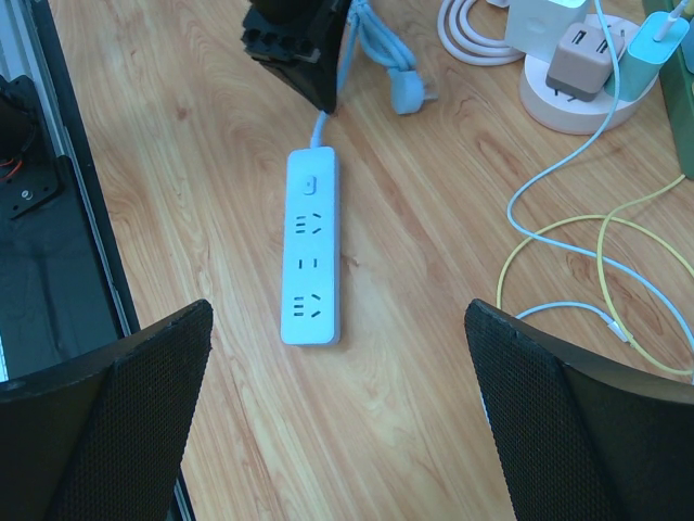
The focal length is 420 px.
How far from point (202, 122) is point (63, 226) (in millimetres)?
186

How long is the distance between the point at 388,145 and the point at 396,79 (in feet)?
0.199

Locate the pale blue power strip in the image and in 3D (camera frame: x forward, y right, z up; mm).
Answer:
(311,248), at (352, -25, 9)

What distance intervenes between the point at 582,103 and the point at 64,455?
0.385m

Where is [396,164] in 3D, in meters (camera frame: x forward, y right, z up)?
(0.383, 0.049, 0.086)

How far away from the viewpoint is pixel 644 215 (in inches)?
12.68

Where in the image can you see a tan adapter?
(580,65)

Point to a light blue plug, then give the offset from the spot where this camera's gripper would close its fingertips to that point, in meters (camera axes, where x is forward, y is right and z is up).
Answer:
(656, 45), offset (0.137, 0.218, 0.167)

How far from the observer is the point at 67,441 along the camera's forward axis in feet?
0.237

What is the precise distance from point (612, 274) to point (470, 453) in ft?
0.561

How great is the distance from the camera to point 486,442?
30.0 centimetres

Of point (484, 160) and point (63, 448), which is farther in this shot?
point (484, 160)

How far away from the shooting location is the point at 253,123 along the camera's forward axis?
0.435 m

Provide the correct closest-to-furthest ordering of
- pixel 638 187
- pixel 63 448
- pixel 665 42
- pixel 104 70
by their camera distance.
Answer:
pixel 63 448
pixel 665 42
pixel 638 187
pixel 104 70

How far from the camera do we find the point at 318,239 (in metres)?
0.353

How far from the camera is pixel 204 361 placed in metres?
0.143

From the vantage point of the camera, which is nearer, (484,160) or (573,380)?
(573,380)

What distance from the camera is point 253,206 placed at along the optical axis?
40.3 cm

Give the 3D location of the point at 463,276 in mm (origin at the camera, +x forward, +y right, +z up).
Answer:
(339, 98, -14)

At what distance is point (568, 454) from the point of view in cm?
8.4
